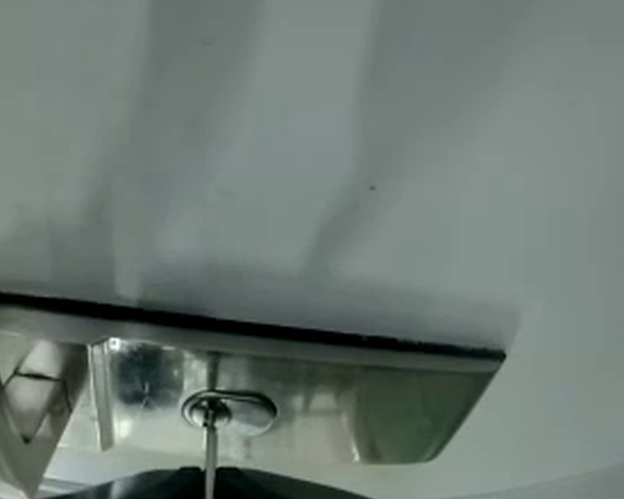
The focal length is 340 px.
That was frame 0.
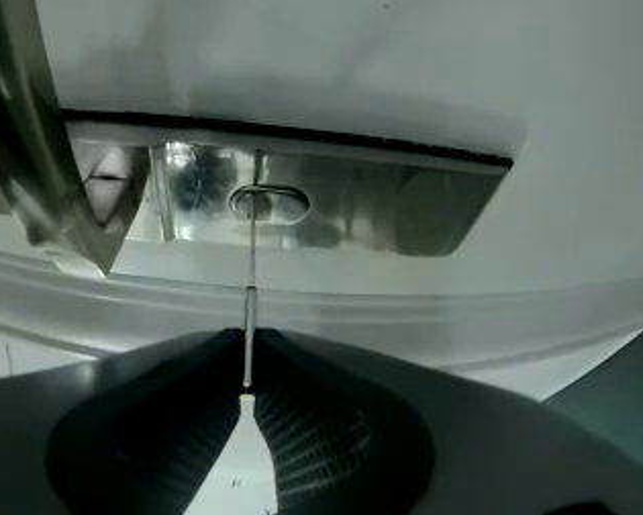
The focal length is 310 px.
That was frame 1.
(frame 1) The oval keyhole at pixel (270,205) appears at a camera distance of 15.1 cm.
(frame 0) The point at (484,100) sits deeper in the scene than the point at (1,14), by 5.1 cm.
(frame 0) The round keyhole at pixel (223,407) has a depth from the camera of 12.7 cm.
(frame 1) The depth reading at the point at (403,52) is 10.9 cm.
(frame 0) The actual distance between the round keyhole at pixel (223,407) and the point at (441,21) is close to 16.2 cm.
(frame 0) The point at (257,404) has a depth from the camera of 13.1 cm.
